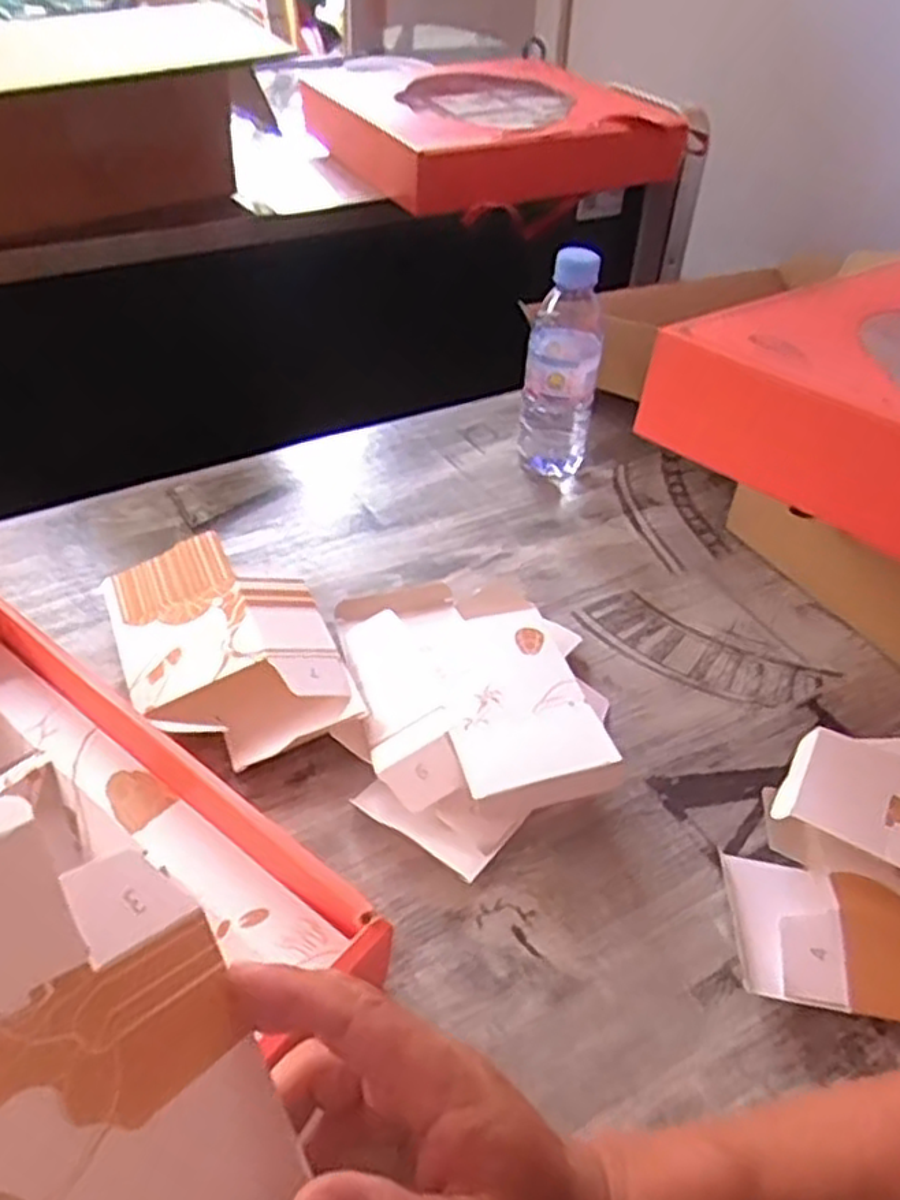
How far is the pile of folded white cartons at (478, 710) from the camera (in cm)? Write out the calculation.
Edge pixels: (470, 577), (470, 882)
True span ≈ 19.0 cm
Span in pixels = 882 - 577 = 305 px
Focal length ≈ 880 px
Distance = focal length · true span / span in pixels = 880 · 19.0 / 305 = 54.8 cm
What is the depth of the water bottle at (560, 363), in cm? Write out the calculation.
Edge pixels: (582, 247), (544, 477)
True span ≈ 19.1 cm
Span in pixels = √((582 - 544)² + (477 - 247)²) = 233 px
Distance = focal length · true span / span in pixels = 880 · 19.1 / 233 = 72.1 cm
